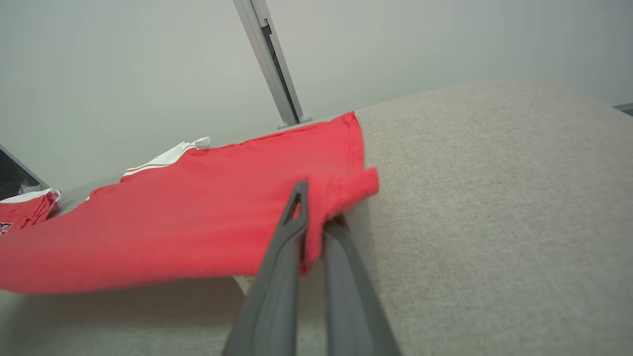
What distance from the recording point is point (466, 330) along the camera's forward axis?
0.132 m

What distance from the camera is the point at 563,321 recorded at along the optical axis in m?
0.121

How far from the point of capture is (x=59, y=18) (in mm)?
543

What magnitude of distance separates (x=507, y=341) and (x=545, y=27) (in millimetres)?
733

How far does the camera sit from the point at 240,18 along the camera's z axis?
54.8cm

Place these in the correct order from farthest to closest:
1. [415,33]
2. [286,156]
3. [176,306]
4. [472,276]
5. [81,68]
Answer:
[81,68] → [415,33] → [286,156] → [176,306] → [472,276]

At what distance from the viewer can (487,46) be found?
565mm

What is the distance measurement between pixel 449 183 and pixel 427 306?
11.0 cm

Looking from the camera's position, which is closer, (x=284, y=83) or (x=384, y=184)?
(x=384, y=184)

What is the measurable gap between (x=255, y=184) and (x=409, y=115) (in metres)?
0.218

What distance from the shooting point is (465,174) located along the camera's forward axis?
214mm

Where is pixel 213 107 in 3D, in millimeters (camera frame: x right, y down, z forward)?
(-287, -192, 684)

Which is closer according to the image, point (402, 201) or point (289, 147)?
point (402, 201)

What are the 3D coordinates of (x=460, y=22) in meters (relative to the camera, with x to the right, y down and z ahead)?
(0.332, -0.348, 0.539)

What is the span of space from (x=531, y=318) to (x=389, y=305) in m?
0.077

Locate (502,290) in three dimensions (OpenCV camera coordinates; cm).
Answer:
(11.3, 7.0, 14.1)

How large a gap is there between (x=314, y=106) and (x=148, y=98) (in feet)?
1.543

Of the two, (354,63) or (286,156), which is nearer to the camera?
(286,156)

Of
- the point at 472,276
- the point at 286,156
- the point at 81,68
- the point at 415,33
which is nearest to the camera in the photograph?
the point at 472,276

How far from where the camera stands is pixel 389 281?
0.162m

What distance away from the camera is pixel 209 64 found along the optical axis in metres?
0.610

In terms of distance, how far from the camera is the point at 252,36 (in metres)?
0.573

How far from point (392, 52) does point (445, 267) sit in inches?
22.43
